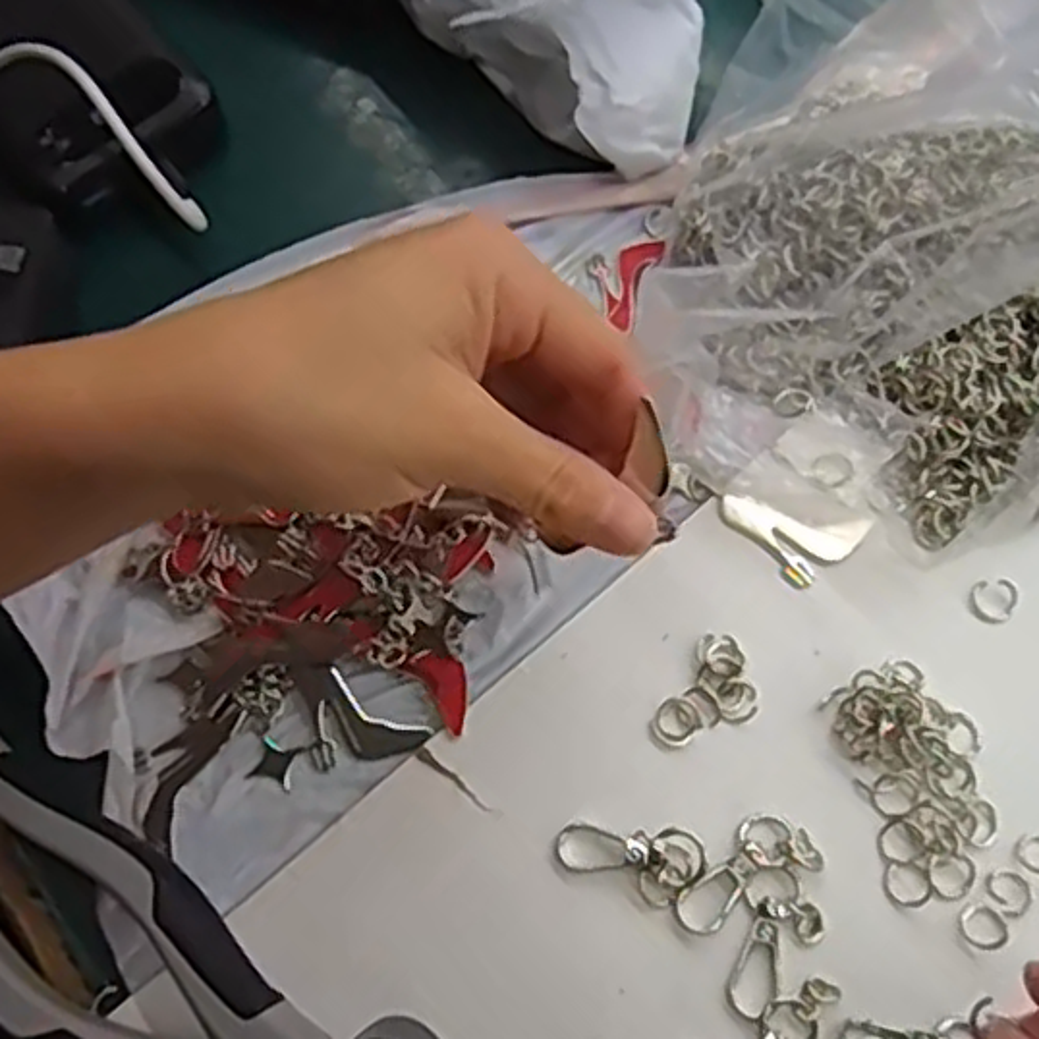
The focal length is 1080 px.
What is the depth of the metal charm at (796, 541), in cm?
33.1
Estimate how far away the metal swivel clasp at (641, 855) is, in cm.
29.5
